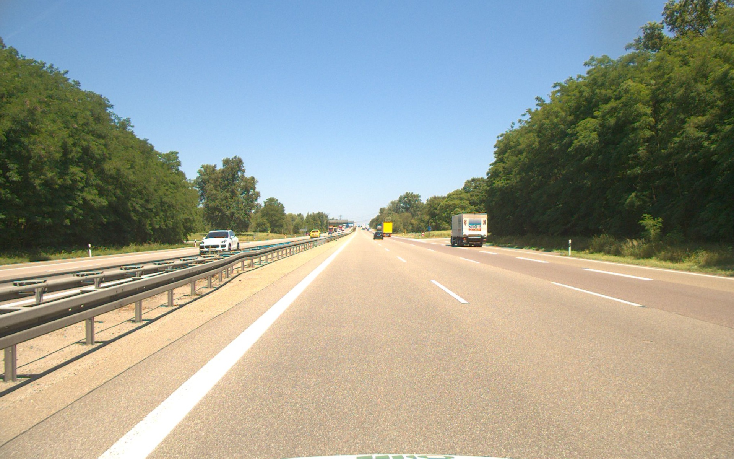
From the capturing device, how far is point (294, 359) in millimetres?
7355

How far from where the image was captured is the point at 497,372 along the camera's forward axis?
22.3 ft

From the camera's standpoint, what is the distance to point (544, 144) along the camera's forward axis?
206 ft

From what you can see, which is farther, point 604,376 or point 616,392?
point 604,376

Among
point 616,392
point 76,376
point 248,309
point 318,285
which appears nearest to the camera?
point 616,392

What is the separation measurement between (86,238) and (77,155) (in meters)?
16.9

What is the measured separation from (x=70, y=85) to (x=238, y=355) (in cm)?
5632

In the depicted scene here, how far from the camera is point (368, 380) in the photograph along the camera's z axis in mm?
6367

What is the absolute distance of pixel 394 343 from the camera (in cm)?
846

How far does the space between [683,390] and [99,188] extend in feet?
229

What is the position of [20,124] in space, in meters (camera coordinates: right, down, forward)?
(-26.43, -7.23, 46.21)

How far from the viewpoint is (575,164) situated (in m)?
53.8

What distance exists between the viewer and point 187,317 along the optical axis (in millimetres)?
10668

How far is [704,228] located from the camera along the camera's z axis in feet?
120

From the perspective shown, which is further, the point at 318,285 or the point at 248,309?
the point at 318,285

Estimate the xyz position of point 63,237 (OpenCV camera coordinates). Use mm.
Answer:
(-29716, 1057, 59183)

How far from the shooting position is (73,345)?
8.40m

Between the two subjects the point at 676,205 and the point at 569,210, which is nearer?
the point at 676,205

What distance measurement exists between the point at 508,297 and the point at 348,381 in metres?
8.98

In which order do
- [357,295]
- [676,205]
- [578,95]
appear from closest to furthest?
[357,295]
[676,205]
[578,95]

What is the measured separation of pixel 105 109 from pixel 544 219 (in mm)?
47379

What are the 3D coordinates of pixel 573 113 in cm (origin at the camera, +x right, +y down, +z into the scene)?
(2005, -1067, 6167)

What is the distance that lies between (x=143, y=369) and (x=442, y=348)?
3.69 m
